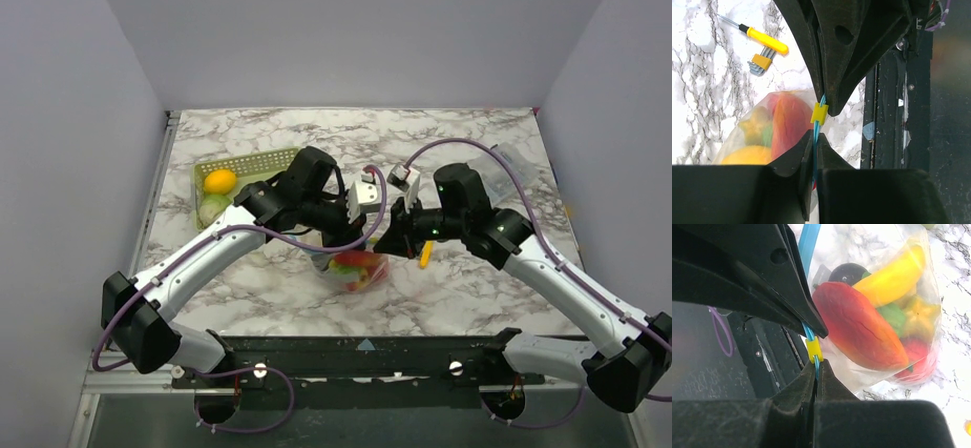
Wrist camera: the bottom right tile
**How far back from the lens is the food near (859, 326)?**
In camera coordinates, the food near (859, 326) has a depth of 192 millimetres.

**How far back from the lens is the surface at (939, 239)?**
In camera coordinates, the surface at (939, 239) has a depth of 325 millimetres.

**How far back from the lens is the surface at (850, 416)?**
In camera coordinates, the surface at (850, 416) has a depth of 32 millimetres.

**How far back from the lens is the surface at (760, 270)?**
In camera coordinates, the surface at (760, 270) has a depth of 92 millimetres.

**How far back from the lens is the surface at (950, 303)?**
In camera coordinates, the surface at (950, 303) has a depth of 308 millimetres.

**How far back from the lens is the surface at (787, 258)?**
In camera coordinates, the surface at (787, 258) has a depth of 96 millimetres.

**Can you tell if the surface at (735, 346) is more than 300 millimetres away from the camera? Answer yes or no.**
yes

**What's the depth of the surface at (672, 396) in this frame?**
The distance between the lens and the surface at (672, 396) is 584 millimetres.

